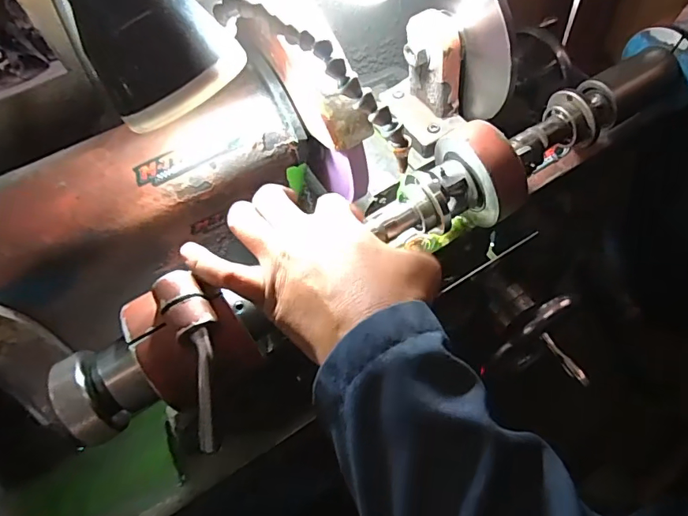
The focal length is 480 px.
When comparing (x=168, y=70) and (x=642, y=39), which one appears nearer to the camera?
(x=168, y=70)

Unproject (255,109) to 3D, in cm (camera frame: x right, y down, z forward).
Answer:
(-7.2, -12.4, 39.7)

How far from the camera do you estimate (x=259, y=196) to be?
1.136ft

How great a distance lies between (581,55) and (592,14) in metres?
0.14

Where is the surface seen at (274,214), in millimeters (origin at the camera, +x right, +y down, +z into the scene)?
(-47, -31, 334)

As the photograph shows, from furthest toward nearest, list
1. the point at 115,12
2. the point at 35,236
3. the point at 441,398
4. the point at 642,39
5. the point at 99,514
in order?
the point at 99,514, the point at 642,39, the point at 35,236, the point at 115,12, the point at 441,398

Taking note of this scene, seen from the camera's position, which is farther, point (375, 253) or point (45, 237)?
point (45, 237)

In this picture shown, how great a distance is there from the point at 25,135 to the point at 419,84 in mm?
480

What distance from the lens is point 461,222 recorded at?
40.6 cm

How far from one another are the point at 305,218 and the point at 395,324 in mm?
112

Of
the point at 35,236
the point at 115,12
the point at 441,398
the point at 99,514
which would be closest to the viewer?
the point at 441,398

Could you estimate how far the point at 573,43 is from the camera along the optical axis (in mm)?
1396

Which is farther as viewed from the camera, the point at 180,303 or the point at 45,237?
the point at 45,237

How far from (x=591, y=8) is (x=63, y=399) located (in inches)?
61.77

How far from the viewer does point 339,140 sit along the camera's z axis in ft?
1.16

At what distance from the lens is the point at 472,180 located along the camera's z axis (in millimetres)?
365

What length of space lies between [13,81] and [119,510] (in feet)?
6.06

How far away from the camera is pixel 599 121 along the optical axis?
1.316 feet

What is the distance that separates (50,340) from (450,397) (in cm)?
36.4

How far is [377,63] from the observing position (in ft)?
2.24

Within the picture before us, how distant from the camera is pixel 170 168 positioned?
384 mm

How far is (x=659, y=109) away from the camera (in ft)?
1.39

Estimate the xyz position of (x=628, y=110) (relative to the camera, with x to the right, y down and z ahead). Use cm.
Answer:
(27.6, -14.3, 43.1)
